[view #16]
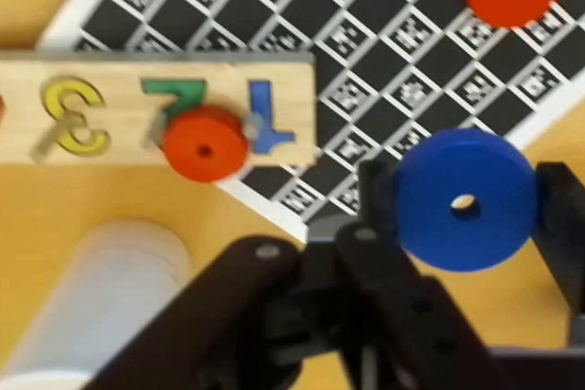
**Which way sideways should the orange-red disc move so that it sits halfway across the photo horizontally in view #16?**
right

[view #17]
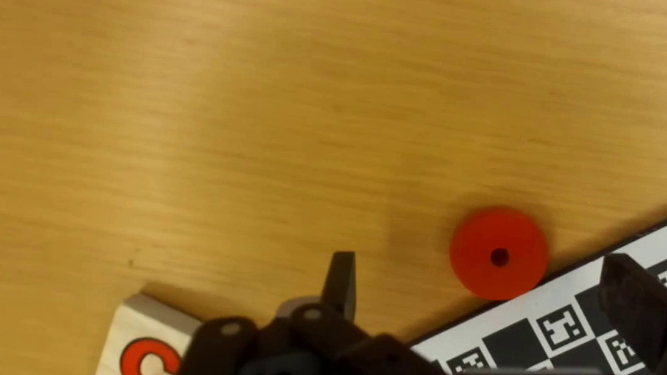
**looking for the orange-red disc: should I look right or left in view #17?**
right

